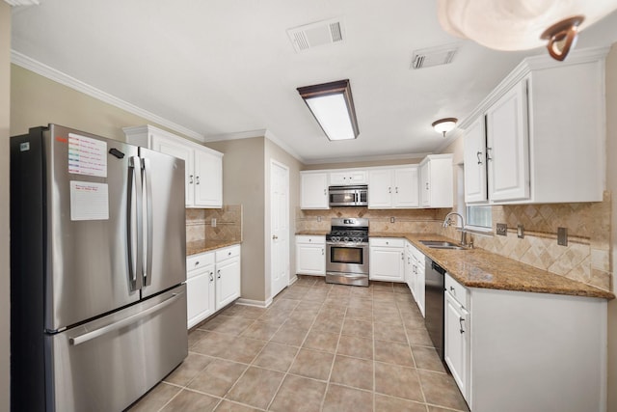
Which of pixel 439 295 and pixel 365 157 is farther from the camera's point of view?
pixel 365 157

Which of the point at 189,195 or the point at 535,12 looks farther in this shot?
the point at 189,195

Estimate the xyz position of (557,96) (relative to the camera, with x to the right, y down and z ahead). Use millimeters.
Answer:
(1475, -645, 1347)

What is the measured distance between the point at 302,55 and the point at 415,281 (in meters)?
2.99

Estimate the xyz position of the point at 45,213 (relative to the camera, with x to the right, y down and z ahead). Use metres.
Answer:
(-1.39, 0.04, 1.20)

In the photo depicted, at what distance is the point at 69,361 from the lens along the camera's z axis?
1.25 m

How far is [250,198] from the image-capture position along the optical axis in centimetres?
322

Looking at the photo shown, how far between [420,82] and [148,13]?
2.01 meters

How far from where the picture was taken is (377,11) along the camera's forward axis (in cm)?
127

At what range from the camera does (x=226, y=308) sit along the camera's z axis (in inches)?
123

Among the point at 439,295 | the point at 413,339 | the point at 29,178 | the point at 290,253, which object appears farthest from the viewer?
the point at 290,253

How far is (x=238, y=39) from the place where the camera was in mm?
1473

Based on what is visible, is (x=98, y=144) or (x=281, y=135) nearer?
(x=98, y=144)

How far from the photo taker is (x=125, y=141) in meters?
2.32

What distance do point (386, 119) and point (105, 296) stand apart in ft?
10.1

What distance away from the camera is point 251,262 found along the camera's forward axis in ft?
10.6

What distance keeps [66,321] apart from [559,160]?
2.96 meters

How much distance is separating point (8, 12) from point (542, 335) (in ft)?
11.4

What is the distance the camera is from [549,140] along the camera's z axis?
135 centimetres

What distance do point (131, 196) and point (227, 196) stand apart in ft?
5.85

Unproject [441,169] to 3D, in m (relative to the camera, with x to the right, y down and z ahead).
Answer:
(2.09, -0.58, 3.59)

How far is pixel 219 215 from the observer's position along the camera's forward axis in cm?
334

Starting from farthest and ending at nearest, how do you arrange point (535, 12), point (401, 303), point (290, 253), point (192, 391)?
1. point (290, 253)
2. point (401, 303)
3. point (192, 391)
4. point (535, 12)
